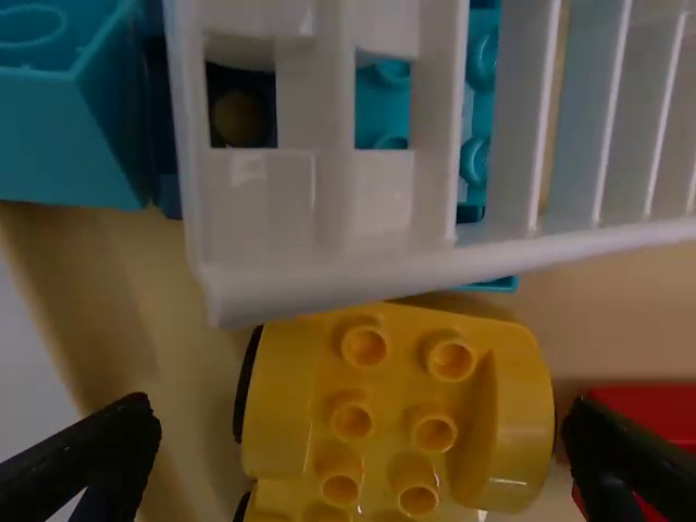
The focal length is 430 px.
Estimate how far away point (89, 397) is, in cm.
10.0
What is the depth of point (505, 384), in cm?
7.9
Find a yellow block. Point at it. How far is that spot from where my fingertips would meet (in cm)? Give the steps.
Where the fingertips would meet: pixel (359, 419), depth ~ 9.5 cm
Yellow block: pixel (389, 410), depth ~ 8.5 cm
Ahead = object depth - fingertip depth = 8.5 - 9.5 = -1.0 cm
Right of the fingertips ~ 0.6 cm
Down from the fingertips ~ -0.5 cm
Straight-line distance = sqrt(ahead**2 + right**2 + down**2) = sqrt((-1.0)**2 + 0.6**2 + (-0.5)**2) = 1.3 cm
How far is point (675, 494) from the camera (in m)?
0.06
